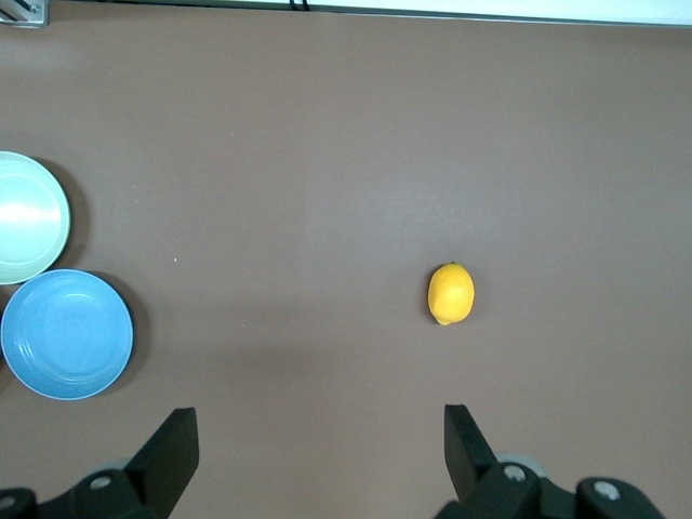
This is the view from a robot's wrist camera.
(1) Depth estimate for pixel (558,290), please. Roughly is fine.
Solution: 25 in.
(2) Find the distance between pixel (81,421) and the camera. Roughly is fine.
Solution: 26 in.
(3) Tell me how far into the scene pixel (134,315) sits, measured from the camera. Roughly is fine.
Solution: 26 in.
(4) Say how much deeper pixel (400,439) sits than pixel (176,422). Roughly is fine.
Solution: 20 in.
